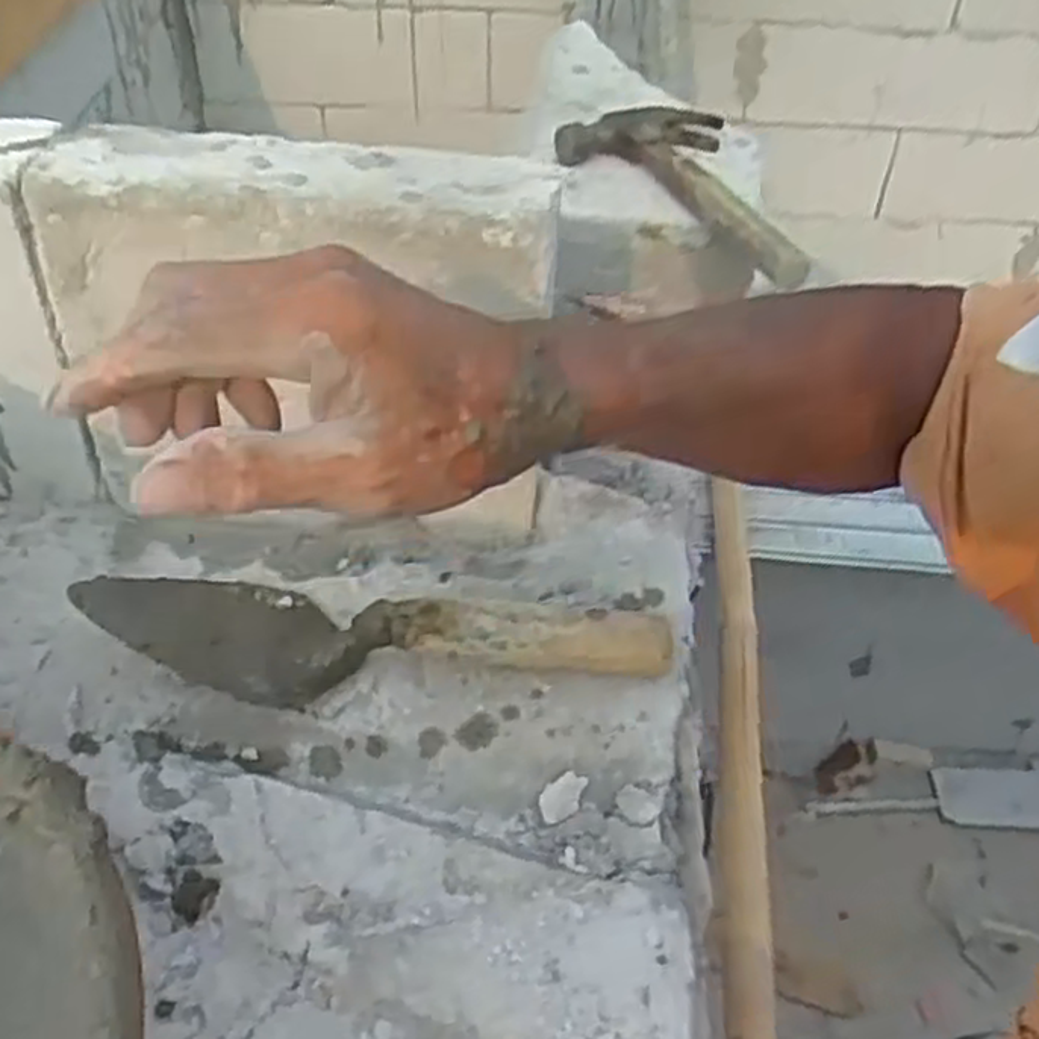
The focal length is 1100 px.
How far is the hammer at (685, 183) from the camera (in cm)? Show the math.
Edges: (560, 127), (811, 270)
Physical span parallel to the image plane ≈ 22.4 cm
Span in the image = √((811 − 560)² + (270 − 127)²) = 289 px
Distance from the camera = focal length × physical span / span in the image = 1100 × 22.4 / 289 = 85.3 cm
